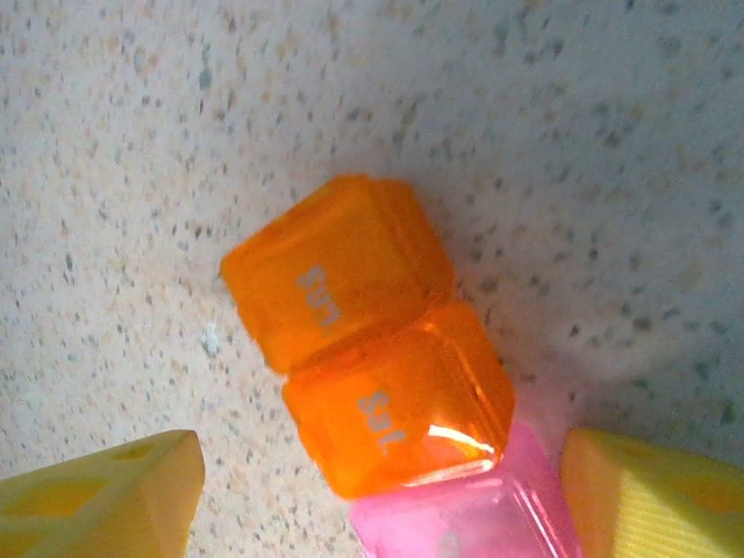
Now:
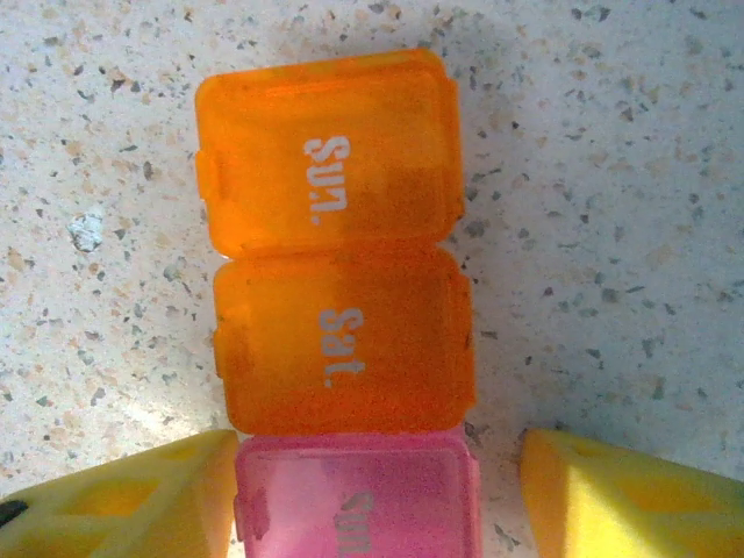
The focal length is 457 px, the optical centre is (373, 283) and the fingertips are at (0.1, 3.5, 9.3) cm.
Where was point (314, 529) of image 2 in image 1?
out of view
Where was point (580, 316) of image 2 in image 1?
[616, 350]
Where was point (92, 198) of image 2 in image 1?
[206, 317]
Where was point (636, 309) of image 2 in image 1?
[677, 334]
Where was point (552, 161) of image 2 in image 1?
[545, 206]
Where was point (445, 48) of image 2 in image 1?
[417, 131]
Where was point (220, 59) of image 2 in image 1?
[254, 195]
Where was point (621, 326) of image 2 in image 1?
[663, 353]
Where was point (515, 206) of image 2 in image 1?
[520, 256]
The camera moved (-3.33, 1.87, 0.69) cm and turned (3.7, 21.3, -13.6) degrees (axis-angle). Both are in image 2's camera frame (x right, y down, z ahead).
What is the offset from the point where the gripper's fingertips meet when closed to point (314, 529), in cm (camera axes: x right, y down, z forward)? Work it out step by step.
Match in image 1: out of view, so can't triangulate
Depth ≈ 7.4 cm
Right of the camera = (x − centre x) × depth ÷ focal length = (314 − 373) × 7.4 ÷ 457 = -1.0 cm
Down from the camera = (y − centre y) × depth ÷ focal length = (529 − 283) × 7.4 ÷ 457 = 4.0 cm
From the fingertips = (right, down, depth) − fingertips = (-1.0, 4.0, 7.4) − (0.1, 3.5, 9.3) = (-1.1, 0.5, -1.9) cm
Between the fingers? yes
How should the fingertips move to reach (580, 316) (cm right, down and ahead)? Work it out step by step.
Match in image 1: (616, 350)
Lens distortion: small
Without the rotation = (616, 350) rotated by (-3.7, -21.3, 13.6) degrees = (407, 403)
Disparity in x = 407 − 580 = -173 px
Pixels from centre = 407 − 373 = 34 px
Depth = (focal length × move right − pixels from centre × move ahead) ÷ disparity = (457 × (-3.33) − 34 × 0.69) ÷ (-173) = (-1521.81 − 23.46) ÷ (-173) = -1545.27 ÷ (-173) = 8.9 cm
Right of the camera = (x − centre x) × depth ÷ focal length = (580 − 373) × 8.9 ÷ 457 = 4.0 cm
Down from the camera = (y − centre y) × depth ÷ focal length = (316 − 283) × 8.9 ÷ 457 = 0.6 cm
From the fingertips = (right, down, depth) − fingertips = (4.0, 0.6, 8.9) − (0.1, 3.5, 9.3) = (3.9, -2.9, -0.4) cm
Between the fingers? no
